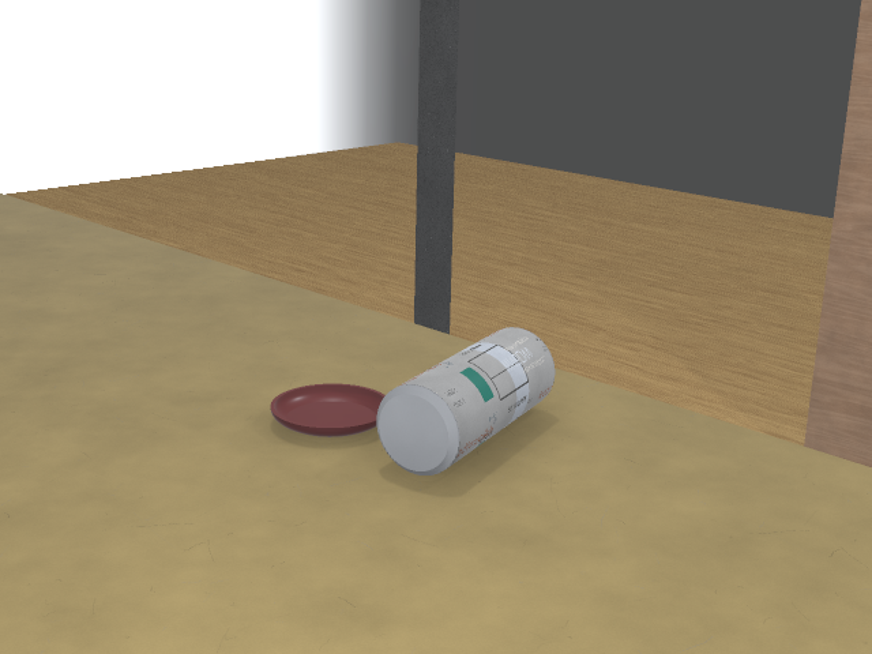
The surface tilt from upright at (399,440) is 0°.
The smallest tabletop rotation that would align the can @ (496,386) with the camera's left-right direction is 60°.
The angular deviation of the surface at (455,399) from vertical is 46°.
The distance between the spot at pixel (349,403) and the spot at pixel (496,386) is 0.12 m.
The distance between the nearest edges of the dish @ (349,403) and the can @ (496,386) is 0.02 m.
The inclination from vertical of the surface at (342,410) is 90°.
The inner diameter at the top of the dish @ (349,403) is 0.07 m.
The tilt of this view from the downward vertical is 72°.
